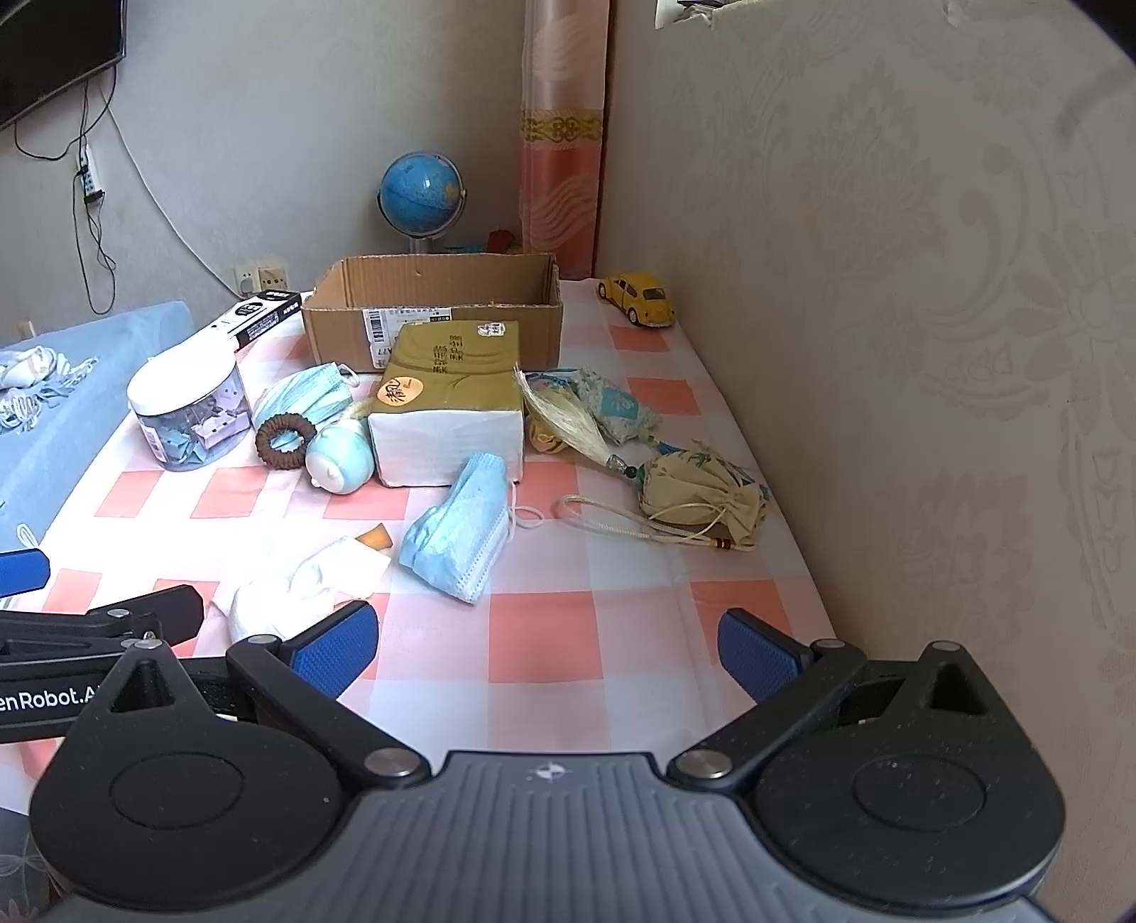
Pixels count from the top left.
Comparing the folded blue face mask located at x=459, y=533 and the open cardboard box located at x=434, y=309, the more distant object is the open cardboard box.
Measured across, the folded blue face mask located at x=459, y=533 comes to four centimetres.
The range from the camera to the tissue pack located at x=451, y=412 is thirty-one centimetres.
